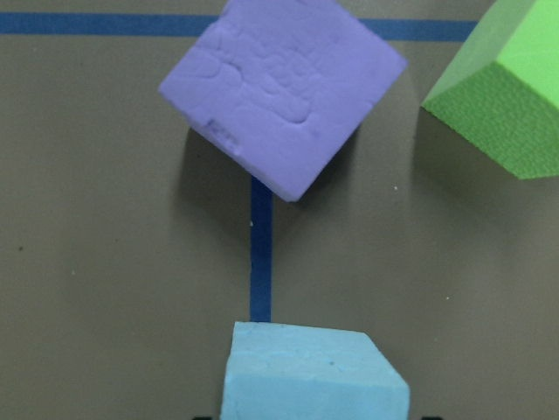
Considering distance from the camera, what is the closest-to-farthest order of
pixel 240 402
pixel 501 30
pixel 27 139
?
pixel 240 402, pixel 501 30, pixel 27 139

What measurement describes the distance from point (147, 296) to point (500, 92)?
0.551 ft

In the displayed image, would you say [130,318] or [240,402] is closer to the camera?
[240,402]

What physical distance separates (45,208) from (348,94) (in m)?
0.144

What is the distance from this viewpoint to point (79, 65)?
184mm

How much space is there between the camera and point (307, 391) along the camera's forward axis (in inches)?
5.01

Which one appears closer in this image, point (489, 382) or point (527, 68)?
point (527, 68)

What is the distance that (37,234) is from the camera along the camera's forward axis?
18.4 cm

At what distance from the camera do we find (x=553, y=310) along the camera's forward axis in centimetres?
19.5

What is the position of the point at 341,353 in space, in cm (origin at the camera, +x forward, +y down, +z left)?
(15.7, 5.6, -2.4)

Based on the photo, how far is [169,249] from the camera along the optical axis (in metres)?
0.187

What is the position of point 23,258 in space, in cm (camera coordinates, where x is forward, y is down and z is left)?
(18.4, 2.3, 11.7)

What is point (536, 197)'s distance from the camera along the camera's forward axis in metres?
0.194

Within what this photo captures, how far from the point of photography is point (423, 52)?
0.191 meters

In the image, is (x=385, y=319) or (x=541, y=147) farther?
(x=385, y=319)

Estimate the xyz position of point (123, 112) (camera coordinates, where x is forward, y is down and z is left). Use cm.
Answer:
(18.5, -4.4, 7.2)

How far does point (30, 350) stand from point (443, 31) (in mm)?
244

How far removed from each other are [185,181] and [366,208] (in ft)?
0.281

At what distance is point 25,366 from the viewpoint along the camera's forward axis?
7.26 inches

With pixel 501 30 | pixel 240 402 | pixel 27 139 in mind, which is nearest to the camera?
pixel 240 402

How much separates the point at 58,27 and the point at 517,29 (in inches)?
7.39

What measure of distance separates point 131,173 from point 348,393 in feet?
0.428

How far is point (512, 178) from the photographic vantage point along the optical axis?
0.193 m
